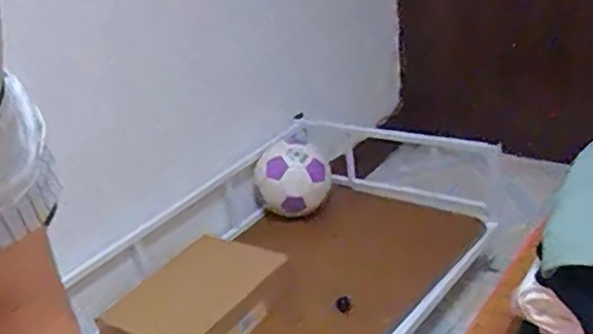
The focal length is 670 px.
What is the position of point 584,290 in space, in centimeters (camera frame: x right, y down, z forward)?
(28.5, 12.3, 66.9)

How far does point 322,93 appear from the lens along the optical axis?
1.964m

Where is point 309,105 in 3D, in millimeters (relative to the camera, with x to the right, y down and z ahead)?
(35, -172, 1949)

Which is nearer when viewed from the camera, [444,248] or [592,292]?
[592,292]

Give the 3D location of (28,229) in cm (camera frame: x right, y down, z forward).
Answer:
(-13.4, 3.1, 32.7)

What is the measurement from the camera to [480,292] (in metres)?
1.740

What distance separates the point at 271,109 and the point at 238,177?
25.0cm

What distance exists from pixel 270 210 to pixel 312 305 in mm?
316

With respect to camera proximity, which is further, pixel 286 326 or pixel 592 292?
pixel 286 326

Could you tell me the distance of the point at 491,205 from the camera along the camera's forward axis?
186.3cm

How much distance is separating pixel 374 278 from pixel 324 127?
0.488 meters

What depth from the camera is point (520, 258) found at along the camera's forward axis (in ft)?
5.633

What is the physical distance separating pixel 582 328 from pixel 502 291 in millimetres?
1074

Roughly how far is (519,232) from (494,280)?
5.97 inches

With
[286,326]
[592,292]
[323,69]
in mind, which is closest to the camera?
[592,292]

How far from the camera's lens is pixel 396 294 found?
162.7 centimetres

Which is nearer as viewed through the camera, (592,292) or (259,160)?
(592,292)

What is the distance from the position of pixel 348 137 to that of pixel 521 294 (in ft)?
4.010

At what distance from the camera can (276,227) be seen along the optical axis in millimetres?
1769

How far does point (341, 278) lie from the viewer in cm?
165.6

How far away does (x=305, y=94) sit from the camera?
197.2 cm

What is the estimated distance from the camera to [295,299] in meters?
1.627

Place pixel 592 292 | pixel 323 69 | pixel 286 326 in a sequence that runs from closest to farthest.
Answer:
pixel 592 292 → pixel 286 326 → pixel 323 69
